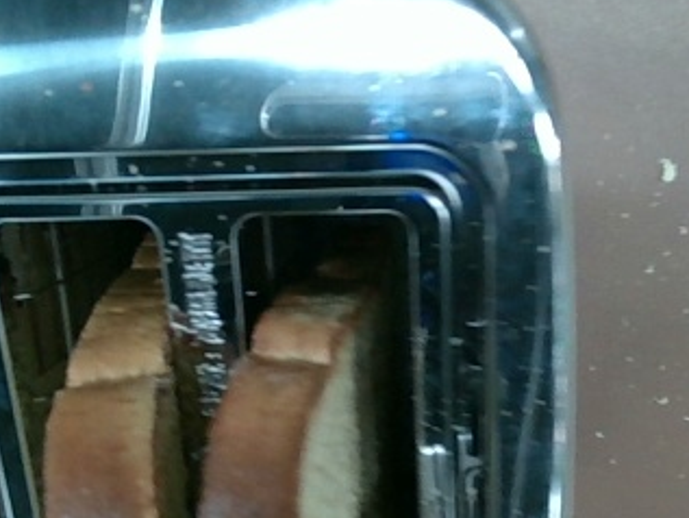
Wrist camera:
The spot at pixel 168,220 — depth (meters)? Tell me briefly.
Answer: It's 0.175 metres away.
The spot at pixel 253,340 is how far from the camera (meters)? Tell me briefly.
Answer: Its depth is about 0.176 metres.
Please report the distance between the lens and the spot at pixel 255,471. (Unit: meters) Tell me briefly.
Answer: 0.148 metres from the camera.
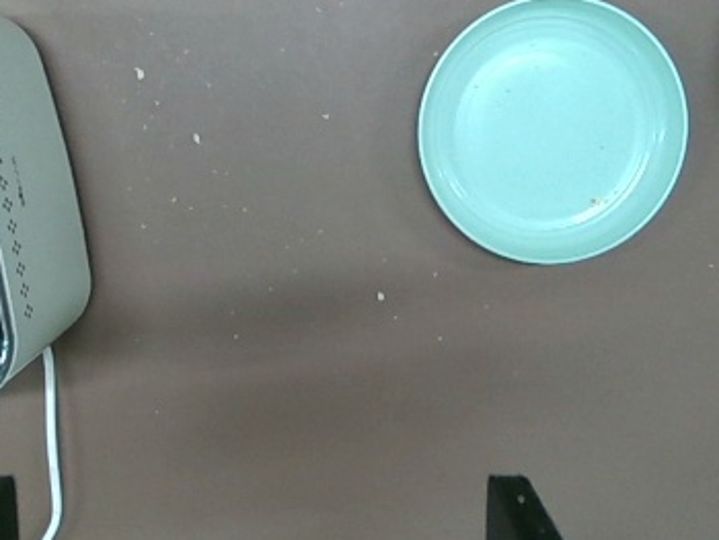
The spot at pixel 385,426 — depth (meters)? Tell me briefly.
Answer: It's 0.657 metres away.
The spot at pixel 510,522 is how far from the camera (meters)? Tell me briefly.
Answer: Its depth is about 0.137 metres.
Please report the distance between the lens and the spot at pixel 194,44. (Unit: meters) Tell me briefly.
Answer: 0.585 metres from the camera.
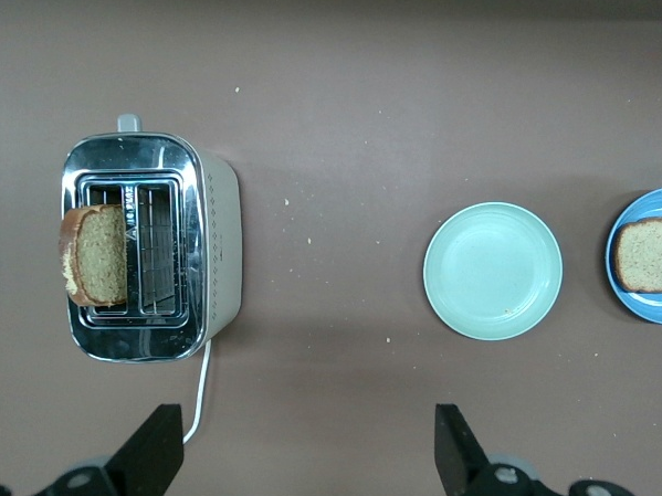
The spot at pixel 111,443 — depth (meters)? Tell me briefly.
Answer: It's 0.662 metres away.
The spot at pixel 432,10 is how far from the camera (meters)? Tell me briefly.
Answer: Its depth is about 0.609 metres.
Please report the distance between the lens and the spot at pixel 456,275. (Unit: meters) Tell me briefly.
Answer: 0.623 metres from the camera.
